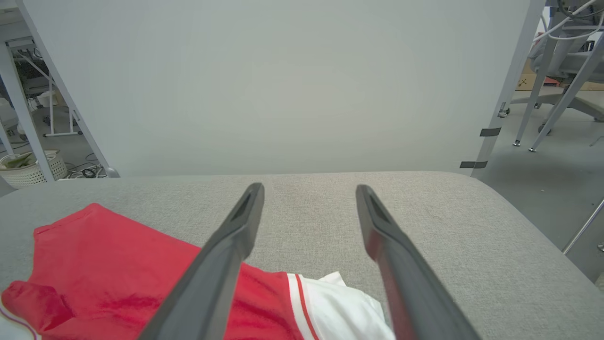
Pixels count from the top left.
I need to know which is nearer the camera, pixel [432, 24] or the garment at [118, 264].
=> Looks like the garment at [118, 264].
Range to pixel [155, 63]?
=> Roughly 58.4 cm.
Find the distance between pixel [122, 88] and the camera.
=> The depth is 63.7 cm.
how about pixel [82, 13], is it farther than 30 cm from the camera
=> Yes.
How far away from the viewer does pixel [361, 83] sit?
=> Estimated at 53.7 cm.
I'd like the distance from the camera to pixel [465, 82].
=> Around 50.3 cm.
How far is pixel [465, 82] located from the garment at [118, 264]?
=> Just about 70.3 cm.
